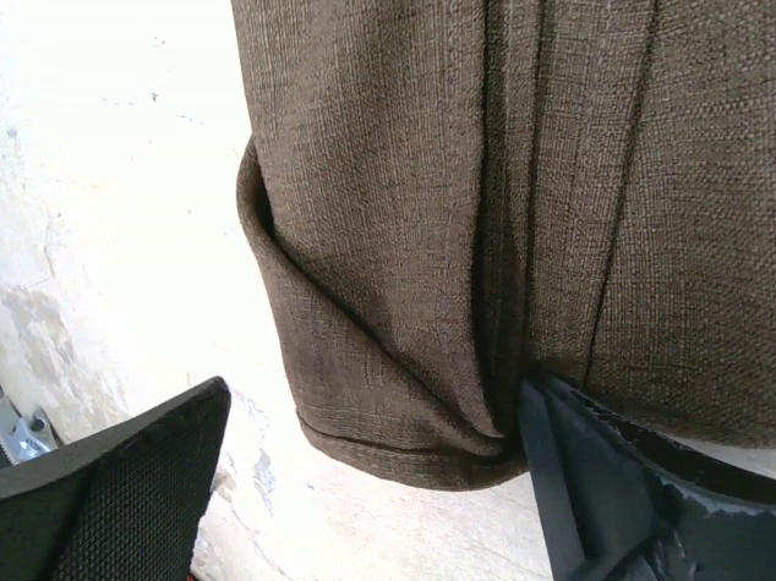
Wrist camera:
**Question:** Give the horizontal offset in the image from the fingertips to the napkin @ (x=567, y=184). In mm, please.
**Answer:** right: 42

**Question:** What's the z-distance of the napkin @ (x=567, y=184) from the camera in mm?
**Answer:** 114

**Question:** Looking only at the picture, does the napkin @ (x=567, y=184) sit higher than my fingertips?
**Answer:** yes

